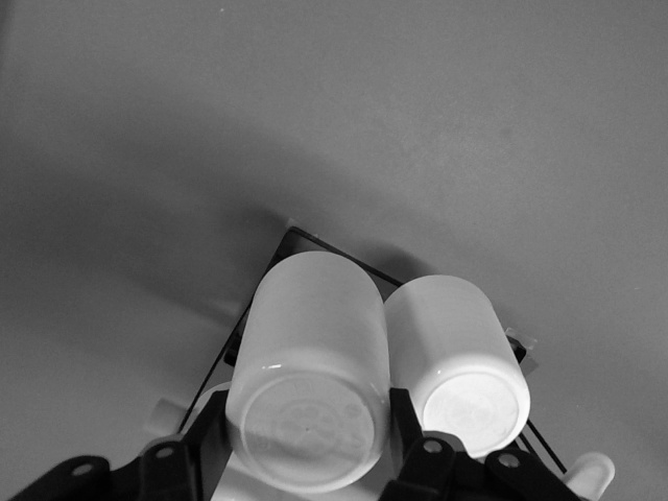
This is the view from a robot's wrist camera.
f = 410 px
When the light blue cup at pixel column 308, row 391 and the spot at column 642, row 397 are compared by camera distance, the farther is the spot at column 642, row 397.
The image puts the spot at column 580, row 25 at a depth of 11.4 inches.
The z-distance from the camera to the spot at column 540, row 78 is 11.8 inches.
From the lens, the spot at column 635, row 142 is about 12.3 inches away.
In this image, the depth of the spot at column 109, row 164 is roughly 12.3 inches.
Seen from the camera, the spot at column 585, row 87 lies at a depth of 11.9 inches.
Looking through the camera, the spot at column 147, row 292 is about 13.4 inches away.
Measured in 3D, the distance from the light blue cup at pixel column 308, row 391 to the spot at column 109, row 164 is 10.8 inches.
